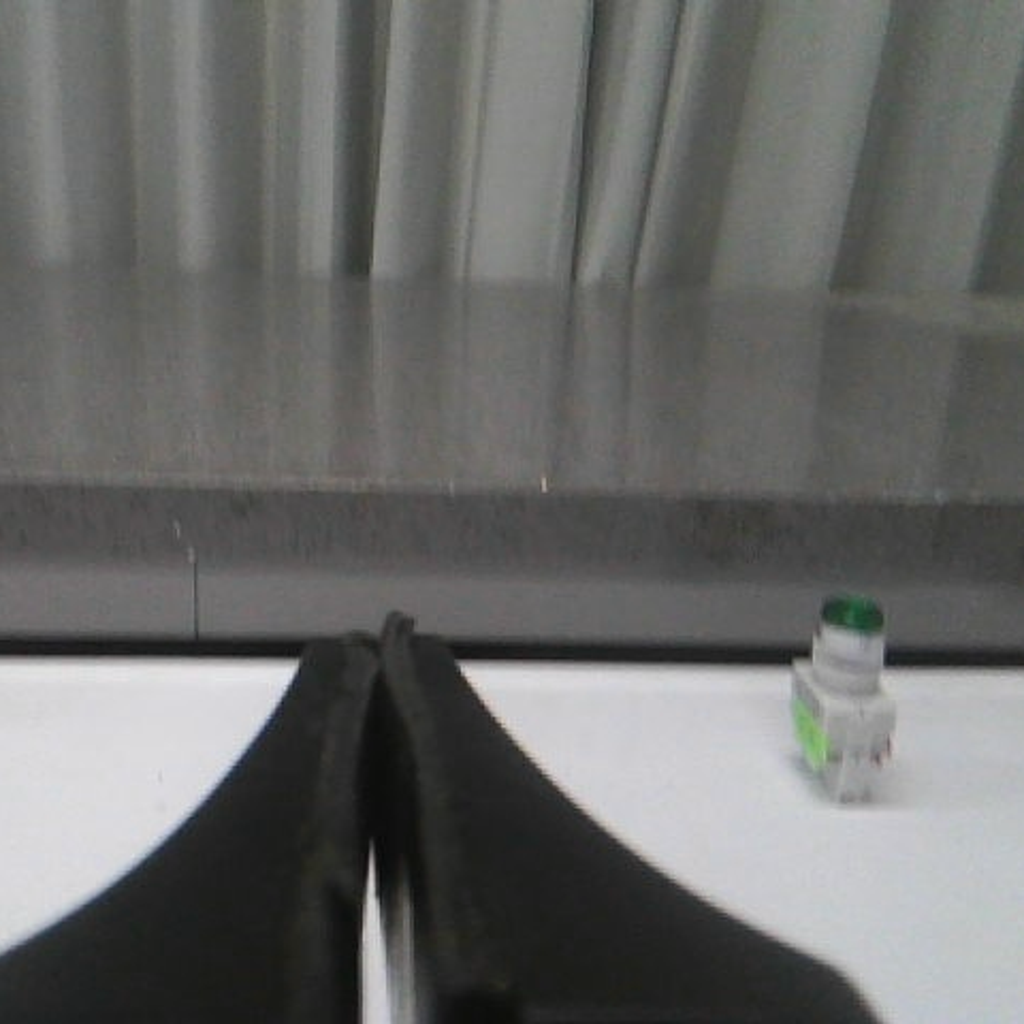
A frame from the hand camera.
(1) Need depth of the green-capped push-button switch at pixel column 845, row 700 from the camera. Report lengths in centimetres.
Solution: 43.6 centimetres
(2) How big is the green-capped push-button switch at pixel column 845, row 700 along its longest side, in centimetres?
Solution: 8.9 centimetres
